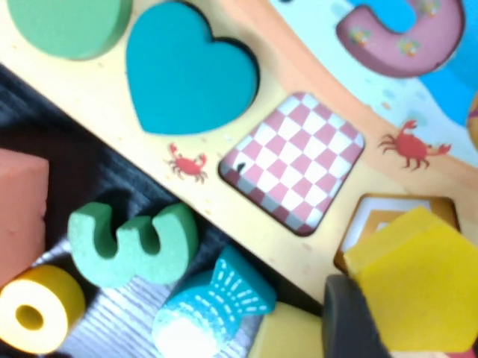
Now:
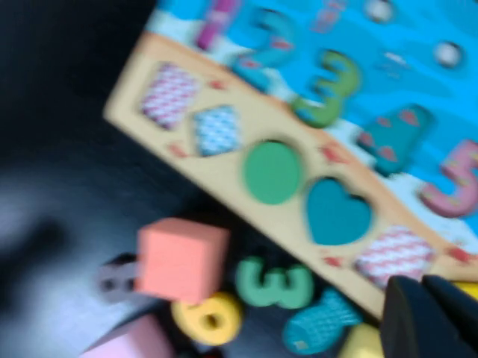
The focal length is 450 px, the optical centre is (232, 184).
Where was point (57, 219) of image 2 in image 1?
out of view
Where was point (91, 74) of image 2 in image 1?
out of view
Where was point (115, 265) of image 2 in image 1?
out of view
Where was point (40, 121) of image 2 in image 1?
out of view
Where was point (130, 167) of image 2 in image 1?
out of view
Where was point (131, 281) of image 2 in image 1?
out of view
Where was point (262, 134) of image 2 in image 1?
out of view
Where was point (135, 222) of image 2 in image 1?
out of view
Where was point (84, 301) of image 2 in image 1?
out of view
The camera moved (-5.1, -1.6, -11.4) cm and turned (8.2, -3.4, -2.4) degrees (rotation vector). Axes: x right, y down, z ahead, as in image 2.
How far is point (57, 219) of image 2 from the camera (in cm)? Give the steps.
In image 1: out of view, so can't triangulate
Depth ≈ 29.9 cm
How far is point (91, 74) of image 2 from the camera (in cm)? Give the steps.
In image 1: out of view, so can't triangulate
Depth ≈ 28.0 cm
